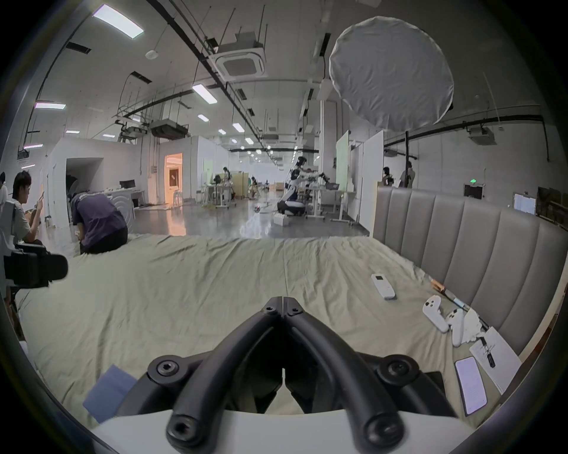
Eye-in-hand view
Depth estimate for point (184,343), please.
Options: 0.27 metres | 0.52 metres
0.27 metres
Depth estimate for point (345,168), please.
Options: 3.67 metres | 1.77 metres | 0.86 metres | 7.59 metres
3.67 metres
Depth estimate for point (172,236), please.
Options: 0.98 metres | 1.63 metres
0.98 metres
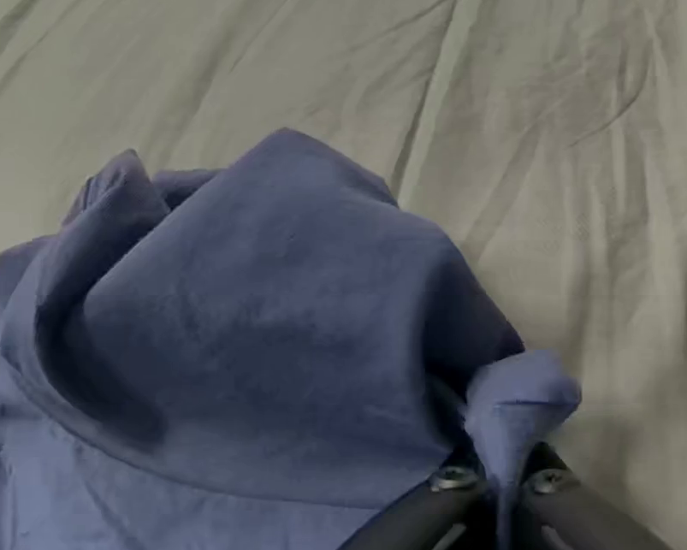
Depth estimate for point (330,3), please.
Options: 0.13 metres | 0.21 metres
0.21 metres
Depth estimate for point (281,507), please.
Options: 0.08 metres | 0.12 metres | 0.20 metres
0.12 metres
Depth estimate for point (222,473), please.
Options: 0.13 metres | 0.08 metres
0.13 metres
